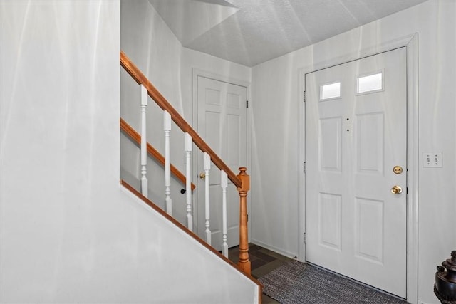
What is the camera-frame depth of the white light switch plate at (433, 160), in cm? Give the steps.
Edge pixels: (422, 160), (442, 160)
Real size across the view ≈ 14.8 cm
Size in the image = 442 − 422 = 20 px
Focal length ≈ 260 px
Depth = focal length × real size ÷ size in the image = 260 × 14.8 ÷ 20 = 192.4 cm
